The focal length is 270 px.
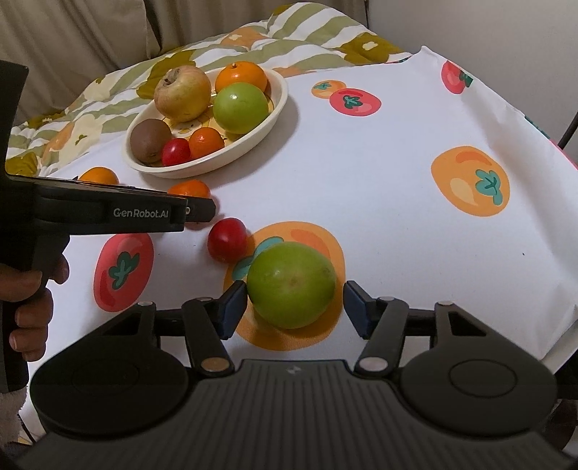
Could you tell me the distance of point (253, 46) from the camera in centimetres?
85.8

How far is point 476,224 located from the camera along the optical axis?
186 mm

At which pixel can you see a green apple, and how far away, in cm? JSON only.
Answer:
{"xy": [291, 284], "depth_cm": 12.5}

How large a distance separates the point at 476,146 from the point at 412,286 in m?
0.180

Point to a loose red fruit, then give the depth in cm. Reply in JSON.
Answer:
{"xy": [227, 240], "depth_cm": 18.4}

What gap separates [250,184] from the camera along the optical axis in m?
0.240

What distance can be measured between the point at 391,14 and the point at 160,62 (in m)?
1.015

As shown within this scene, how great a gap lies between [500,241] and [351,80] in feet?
0.885

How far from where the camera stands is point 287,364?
0.190ft

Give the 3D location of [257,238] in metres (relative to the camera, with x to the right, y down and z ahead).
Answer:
(-0.028, 0.012, 0.208)

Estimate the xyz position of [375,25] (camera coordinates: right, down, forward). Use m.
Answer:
(0.419, -1.004, 1.048)

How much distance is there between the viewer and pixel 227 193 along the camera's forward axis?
237 millimetres

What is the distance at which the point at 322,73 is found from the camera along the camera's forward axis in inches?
13.37

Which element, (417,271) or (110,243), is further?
(110,243)

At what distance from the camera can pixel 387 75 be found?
1.050 feet

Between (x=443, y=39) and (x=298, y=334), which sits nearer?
(x=298, y=334)

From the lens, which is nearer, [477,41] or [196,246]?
[196,246]

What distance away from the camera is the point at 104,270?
0.211 m

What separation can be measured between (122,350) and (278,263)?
0.282 ft
